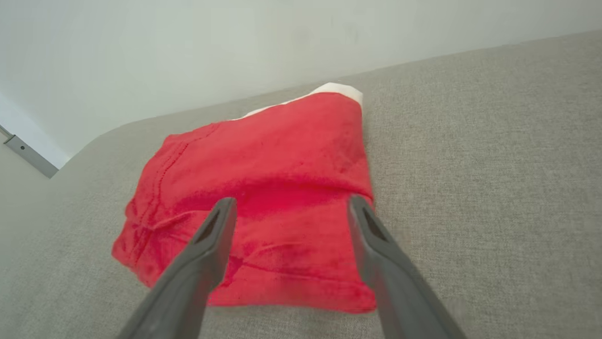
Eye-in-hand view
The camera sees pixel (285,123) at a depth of 21.7 cm.
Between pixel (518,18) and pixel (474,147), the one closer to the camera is pixel (474,147).
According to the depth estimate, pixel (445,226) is 16.8 cm from the camera.
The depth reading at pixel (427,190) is 19.3 cm.
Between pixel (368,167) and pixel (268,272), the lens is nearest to pixel (268,272).
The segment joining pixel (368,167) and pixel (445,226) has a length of 7.9 cm.
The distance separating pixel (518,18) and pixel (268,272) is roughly 49.4 cm.
